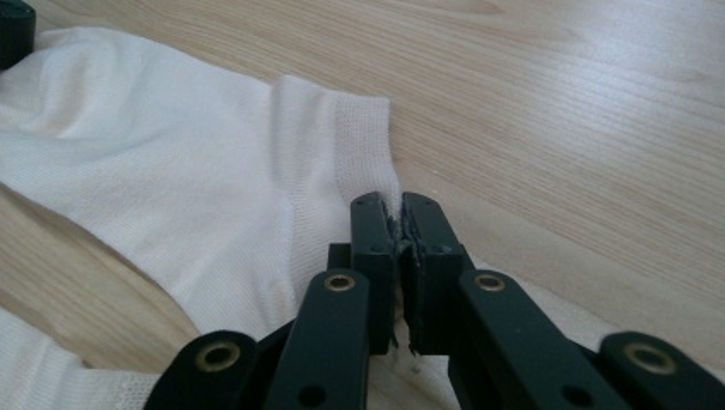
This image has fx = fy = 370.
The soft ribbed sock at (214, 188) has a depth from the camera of 0.11 m.
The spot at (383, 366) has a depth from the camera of 0.10 m.
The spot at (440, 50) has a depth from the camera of 0.15 m.
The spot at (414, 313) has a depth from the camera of 0.08 m.
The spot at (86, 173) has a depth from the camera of 0.11 m.
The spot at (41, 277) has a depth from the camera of 0.11 m.
